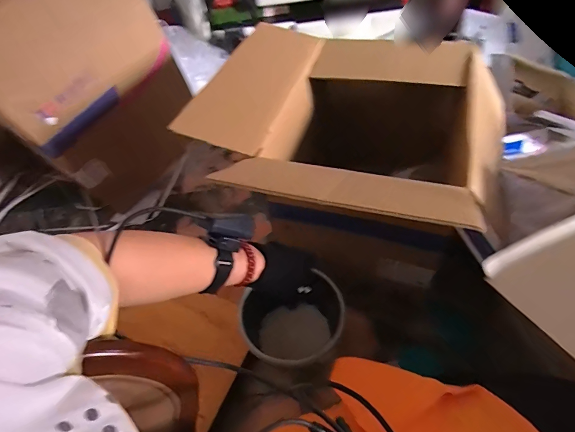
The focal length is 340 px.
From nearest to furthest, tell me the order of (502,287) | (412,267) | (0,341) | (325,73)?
(0,341), (502,287), (412,267), (325,73)

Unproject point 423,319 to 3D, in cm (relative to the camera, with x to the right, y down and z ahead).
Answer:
(38.1, 29.0, 95.9)

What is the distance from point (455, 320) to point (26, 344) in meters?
0.954

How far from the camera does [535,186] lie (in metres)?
0.621

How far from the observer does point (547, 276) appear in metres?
0.377

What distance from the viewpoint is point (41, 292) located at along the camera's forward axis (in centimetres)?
22.1

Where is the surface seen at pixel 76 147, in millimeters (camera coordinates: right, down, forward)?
(-668, -216, 1084)

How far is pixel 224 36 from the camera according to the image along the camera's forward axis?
1.656m

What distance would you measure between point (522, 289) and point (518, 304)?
17 millimetres

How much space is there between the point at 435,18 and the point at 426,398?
6.601 feet

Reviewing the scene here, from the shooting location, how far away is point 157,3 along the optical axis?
2.002 m

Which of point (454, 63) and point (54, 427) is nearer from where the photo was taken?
point (54, 427)

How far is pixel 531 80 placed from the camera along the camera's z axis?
1.234 m

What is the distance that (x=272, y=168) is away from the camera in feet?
2.236

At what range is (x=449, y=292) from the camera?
0.932m

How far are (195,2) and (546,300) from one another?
168.3 centimetres

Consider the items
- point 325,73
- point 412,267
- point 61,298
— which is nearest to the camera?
point 61,298

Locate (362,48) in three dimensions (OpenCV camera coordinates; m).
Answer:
(0.212, -0.475, 0.974)

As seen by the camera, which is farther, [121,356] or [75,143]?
[75,143]

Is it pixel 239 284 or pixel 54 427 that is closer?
pixel 54 427

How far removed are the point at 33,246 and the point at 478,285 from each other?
94.9cm

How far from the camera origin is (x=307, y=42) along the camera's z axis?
97.8 centimetres

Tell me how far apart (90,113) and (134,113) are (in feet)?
0.428
